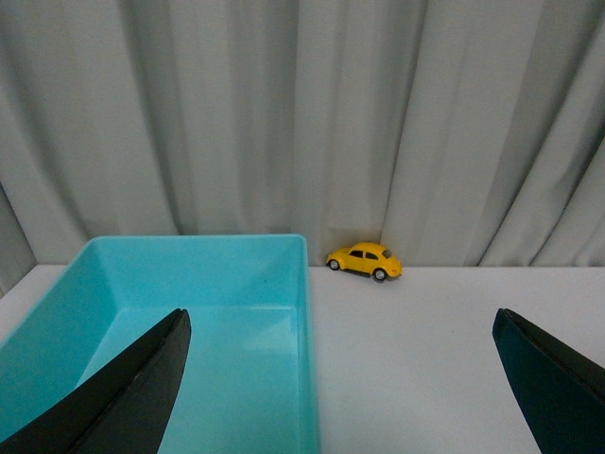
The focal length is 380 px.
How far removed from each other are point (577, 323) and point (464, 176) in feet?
0.750

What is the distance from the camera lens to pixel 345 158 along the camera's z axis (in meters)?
0.451

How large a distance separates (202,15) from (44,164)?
10.44 inches

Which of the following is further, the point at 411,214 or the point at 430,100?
the point at 411,214

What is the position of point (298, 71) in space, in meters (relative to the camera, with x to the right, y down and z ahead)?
(-0.004, -0.168, 0.392)

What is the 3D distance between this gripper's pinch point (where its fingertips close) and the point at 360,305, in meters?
0.388

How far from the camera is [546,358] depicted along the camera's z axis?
0.081 metres

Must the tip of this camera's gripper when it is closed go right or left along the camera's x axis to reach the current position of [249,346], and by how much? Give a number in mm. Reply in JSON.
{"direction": "left", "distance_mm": 68}

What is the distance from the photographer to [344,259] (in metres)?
0.527

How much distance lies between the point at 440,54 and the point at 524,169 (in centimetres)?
19.6

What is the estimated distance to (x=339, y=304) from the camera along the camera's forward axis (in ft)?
1.571

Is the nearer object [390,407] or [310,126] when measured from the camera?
[390,407]

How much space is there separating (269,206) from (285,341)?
0.175 m

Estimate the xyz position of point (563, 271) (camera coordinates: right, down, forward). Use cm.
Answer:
(38.3, 5.8, 54.7)

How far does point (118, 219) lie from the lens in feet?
1.613

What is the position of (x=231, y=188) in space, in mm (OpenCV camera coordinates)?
(-86, -53, 459)

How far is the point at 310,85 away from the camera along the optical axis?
1.311 ft

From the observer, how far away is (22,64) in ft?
1.309

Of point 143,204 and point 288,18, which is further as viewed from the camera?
point 143,204

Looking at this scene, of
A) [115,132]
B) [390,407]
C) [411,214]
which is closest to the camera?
[390,407]

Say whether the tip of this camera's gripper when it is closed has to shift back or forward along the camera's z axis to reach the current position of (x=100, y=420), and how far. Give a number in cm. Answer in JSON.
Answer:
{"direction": "back", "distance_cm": 3.8}

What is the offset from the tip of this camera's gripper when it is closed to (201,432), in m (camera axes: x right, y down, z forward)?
(-0.098, 0.156, 0.230)

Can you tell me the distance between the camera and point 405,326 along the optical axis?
449 millimetres

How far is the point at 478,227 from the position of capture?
20.26 inches

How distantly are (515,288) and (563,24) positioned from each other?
0.318 m

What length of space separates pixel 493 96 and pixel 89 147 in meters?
0.464

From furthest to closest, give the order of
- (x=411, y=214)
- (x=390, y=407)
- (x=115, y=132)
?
(x=411, y=214) → (x=115, y=132) → (x=390, y=407)
